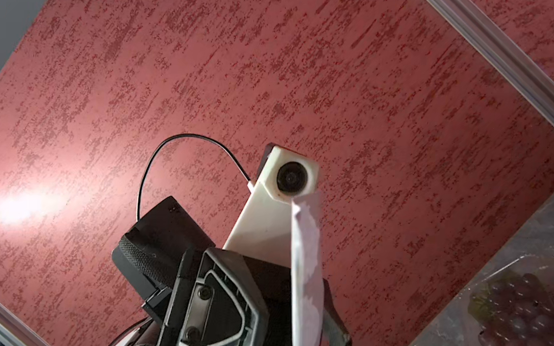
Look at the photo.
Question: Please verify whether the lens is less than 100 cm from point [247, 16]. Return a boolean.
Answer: True

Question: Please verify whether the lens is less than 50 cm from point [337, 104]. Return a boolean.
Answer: False

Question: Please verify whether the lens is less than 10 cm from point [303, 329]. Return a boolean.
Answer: True

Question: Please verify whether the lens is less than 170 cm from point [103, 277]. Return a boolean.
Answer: True

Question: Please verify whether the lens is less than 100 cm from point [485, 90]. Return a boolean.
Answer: True

